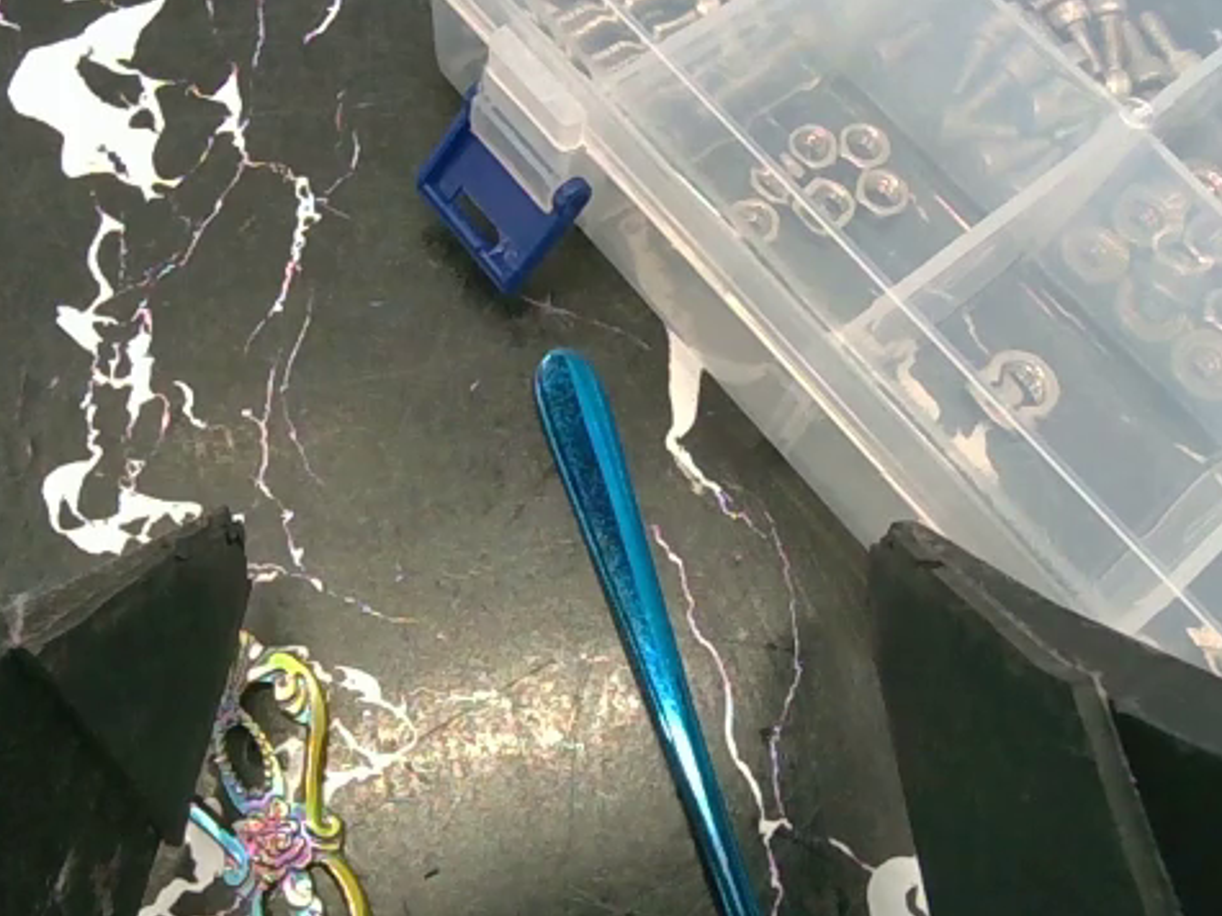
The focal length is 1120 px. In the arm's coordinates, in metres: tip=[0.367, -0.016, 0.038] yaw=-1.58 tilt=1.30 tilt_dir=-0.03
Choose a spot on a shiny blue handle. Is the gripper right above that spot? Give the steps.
Shiny blue handle: at (647, 608)
Spot straight below the gripper: (540, 598)
Error right in the picture ≈ 0.017 m
Error up in the picture ≈ -0.002 m
Picture right, in the arm's axes = (cos(yaw), sin(yaw)) = (cos(-1.58), sin(-1.58)) = (-0.009, -1.000)
Picture up, in the arm's axes = (-sin(yaw), cos(yaw)) = (1.000, -0.009)
Move = error right * picture right + error up * picture up = 0.017 * (-0.009, -1.000) + (-0.002) * (1.000, -0.009) = (-0.002, -0.017) m
Goal = tip + move = (0.367, -0.016) + (-0.002, -0.017) = (0.365, -0.033) m
Distance to move = sqrt((-0.002)^2 + (-0.017)^2) = 0.017 m
Lined up (within 0.02 m)? 0.017 < 0.02, so yes
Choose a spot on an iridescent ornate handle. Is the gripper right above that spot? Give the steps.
Iridescent ornate handle: at (286, 840)
Spot straight below the gripper: (540, 598)
Error right in the picture ≈ -0.035 m
Error up in the picture ≈ -0.035 m
Picture right, in the arm's axes = (cos(yaw), sin(yaw)) = (cos(-1.58), sin(-1.58)) = (-0.009, -1.000)
Picture up, in the arm's axes = (-sin(yaw), cos(yaw)) = (1.000, -0.009)
Move = error right * picture right + error up * picture up = -0.035 * (-0.009, -1.000) + (-0.035) * (1.000, -0.009) = (-0.035, 0.035) m
Goal = tip + move = (0.367, -0.016) + (-0.035, 0.035) = (0.332, 0.019) m
Distance to move = sqrt((-0.035)^2 + 0.035^2) = 0.049 m
Lined up (within 0.02 m)? 0.049 >= 0.02, so no
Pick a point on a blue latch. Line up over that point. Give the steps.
Blue latch: at (502, 196)
Spot straight below the gripper: (540, 598)
Error right in the picture ≈ -0.008 m
Error up in the picture ≈ 0.062 m
Picture right, in the arm's axes = (cos(yaw), sin(yaw)) = (cos(-1.58), sin(-1.58)) = (-0.009, -1.000)
Picture up, in the arm's axes = (-sin(yaw), cos(yaw)) = (1.000, -0.009)
Move = error right * picture right + error up * picture up = -0.008 * (-0.009, -1.000) + 0.062 * (1.000, -0.009) = (0.062, 0.007) m
Goal = tip + move = (0.367, -0.016) + (0.062, 0.007) = (0.429, -0.009) m
Distance to move = sqrt(0.062^2 + 0.007^2) = 0.062 m
Lined up before moving (within 0.02 m)? 0.062 >= 0.02, so no
